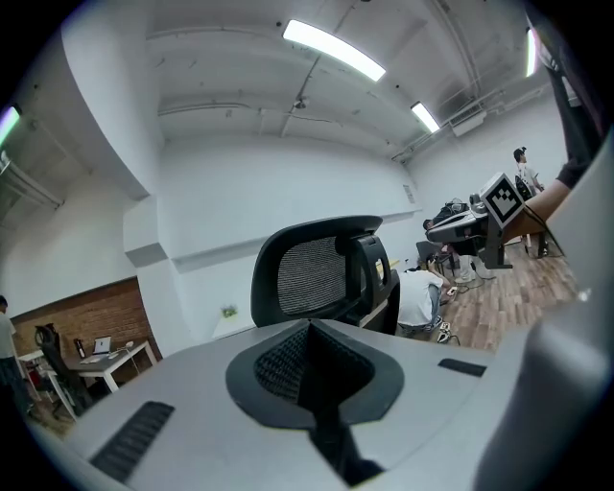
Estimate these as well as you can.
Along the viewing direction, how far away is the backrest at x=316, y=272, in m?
0.244 metres
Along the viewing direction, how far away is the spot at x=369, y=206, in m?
2.565 metres
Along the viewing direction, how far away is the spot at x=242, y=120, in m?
1.559 metres
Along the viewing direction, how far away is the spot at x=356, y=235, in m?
0.246 metres
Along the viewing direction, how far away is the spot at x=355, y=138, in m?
2.523 metres
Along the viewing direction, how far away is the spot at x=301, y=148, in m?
2.159 metres
